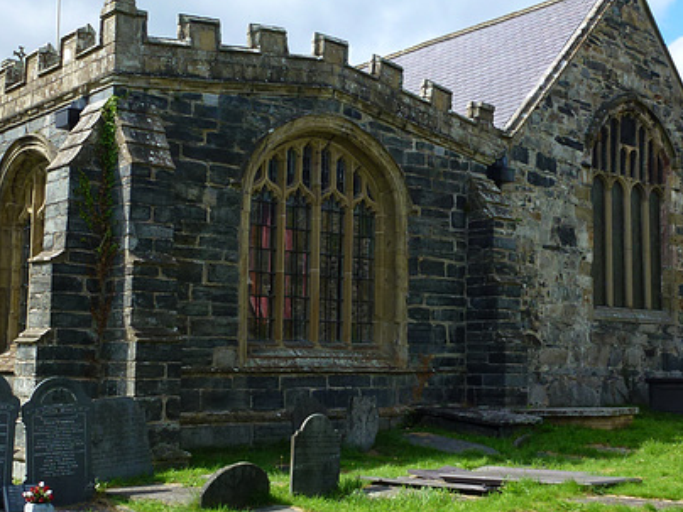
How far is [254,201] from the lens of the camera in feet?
45.6

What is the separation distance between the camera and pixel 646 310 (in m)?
20.4

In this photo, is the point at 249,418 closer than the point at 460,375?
Yes

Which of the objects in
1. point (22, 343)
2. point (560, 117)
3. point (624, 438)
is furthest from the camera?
point (560, 117)

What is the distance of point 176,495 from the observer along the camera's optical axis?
9.51m

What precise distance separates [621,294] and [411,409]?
7184 mm

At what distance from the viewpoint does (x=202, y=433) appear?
12868mm

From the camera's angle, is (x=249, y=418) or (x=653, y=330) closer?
(x=249, y=418)

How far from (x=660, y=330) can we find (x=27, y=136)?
45.5 feet

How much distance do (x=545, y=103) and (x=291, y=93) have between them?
6466 millimetres

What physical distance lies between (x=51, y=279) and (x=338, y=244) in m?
4.78

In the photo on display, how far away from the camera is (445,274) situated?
52.5ft

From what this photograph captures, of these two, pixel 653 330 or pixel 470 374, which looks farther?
pixel 653 330

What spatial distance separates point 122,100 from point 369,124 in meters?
4.05

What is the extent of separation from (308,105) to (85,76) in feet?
11.0

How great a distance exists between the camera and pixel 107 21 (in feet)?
43.2

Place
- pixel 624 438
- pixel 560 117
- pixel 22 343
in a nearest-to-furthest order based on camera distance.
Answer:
pixel 22 343
pixel 624 438
pixel 560 117

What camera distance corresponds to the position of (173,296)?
12.3 meters

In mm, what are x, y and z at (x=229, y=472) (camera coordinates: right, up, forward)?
(-1090, -2099, 8839)

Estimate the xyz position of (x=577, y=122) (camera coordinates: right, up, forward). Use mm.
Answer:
(4892, 2770, 18862)

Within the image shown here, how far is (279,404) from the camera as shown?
13564 millimetres

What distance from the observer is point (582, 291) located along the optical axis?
18.5 m

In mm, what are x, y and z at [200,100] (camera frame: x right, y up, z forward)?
(-2053, 2264, 13280)
